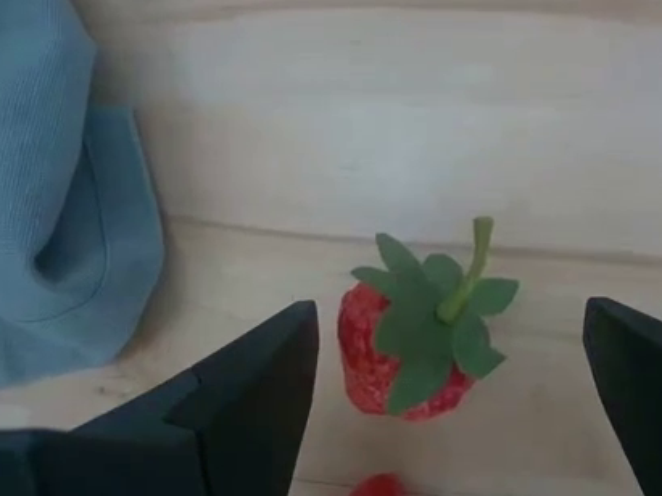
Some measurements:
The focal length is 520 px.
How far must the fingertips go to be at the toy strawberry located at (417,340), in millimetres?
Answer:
12 mm
